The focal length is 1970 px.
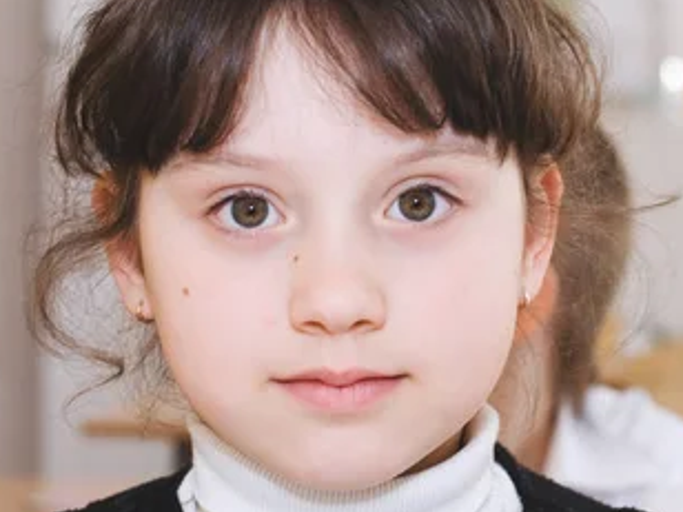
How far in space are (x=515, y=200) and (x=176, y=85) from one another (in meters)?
0.19

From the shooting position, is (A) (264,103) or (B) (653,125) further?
(B) (653,125)

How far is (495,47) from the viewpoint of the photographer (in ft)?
3.32

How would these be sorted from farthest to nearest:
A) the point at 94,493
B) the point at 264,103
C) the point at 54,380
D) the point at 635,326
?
1. the point at 54,380
2. the point at 94,493
3. the point at 635,326
4. the point at 264,103

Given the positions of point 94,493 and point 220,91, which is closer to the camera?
point 220,91

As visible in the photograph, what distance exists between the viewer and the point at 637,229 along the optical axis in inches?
63.7

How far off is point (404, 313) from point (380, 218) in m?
0.05

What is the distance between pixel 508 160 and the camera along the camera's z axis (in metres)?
1.03

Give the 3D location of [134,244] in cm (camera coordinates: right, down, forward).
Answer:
(-11, -1, 110)

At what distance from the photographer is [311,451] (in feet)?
3.21

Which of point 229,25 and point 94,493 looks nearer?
point 229,25

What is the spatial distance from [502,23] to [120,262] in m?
0.26

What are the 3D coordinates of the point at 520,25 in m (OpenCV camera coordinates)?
(0.09, -0.12, 1.03)

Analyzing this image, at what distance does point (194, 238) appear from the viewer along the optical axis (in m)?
1.00

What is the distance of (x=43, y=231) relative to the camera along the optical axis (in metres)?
1.30

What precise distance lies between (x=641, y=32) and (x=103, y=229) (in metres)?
3.96

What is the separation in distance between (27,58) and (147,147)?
12.9 feet

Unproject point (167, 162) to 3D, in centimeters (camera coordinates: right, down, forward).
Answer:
(-9, -5, 102)

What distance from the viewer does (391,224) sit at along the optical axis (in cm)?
97

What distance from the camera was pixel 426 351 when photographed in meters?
0.97

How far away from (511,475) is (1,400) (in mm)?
3935

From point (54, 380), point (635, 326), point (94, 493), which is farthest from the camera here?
point (54, 380)

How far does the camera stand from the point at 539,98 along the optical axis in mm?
1046
